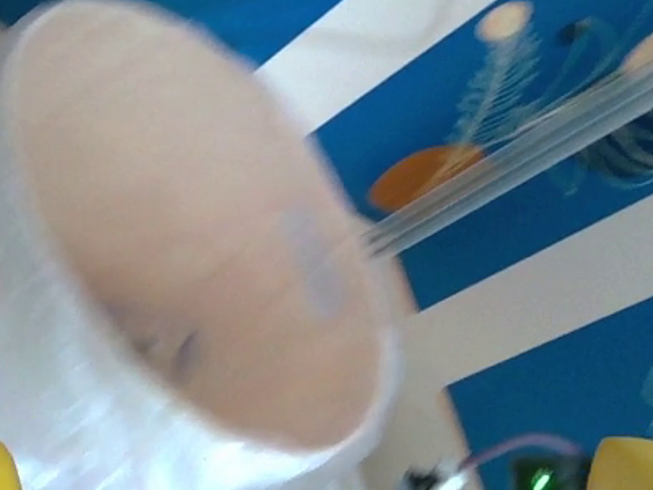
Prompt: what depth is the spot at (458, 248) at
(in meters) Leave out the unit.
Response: 0.915

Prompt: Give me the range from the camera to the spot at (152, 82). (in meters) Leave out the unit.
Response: 0.396

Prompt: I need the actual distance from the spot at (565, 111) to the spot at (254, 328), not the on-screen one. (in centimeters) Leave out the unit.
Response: 57.6

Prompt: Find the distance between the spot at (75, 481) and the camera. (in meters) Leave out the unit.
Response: 0.233

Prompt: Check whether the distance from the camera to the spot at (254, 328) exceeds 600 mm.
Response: no

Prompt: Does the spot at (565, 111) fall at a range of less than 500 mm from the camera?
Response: no

